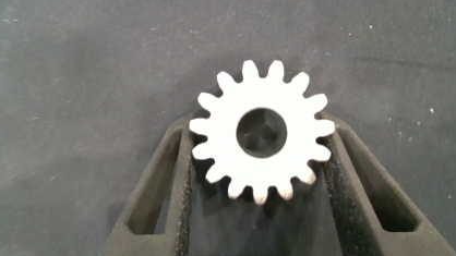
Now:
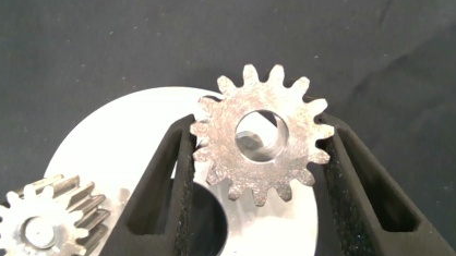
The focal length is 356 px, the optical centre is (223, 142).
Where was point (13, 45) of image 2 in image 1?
out of view
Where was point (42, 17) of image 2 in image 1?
[71, 253]
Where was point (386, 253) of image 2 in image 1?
on the gripper
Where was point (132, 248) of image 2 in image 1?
on the gripper
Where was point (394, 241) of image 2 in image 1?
on the gripper
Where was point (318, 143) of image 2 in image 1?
on the gripper
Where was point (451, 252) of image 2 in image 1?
on the gripper
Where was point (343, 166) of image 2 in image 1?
on the gripper
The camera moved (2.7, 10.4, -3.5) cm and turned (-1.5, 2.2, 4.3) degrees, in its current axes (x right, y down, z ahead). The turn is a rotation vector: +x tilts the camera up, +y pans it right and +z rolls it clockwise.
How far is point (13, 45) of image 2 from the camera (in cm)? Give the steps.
Same point in image 1: out of view, so can't triangulate
Estimated depth ≈ 17.2 cm
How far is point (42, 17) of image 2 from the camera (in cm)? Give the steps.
Same point in image 1: (71, 253)
Lens distortion: small
Corrected for the turn = (71, 253) rotated by (1.5, -2.2, -4.3) degrees = (64, 256)
Parallax in y = 256 - 17 = 239 px
Pixels from centre = 256 - 142 = 114 px
Depth = (focal length · move down - pixels from centre · move ahead) / parallax = (356 · 10.4 - 114 · (-3.5)) / 239 = (3702.4 - (-399)) / 239 = 4101.4 / 239 = 17.2 cm
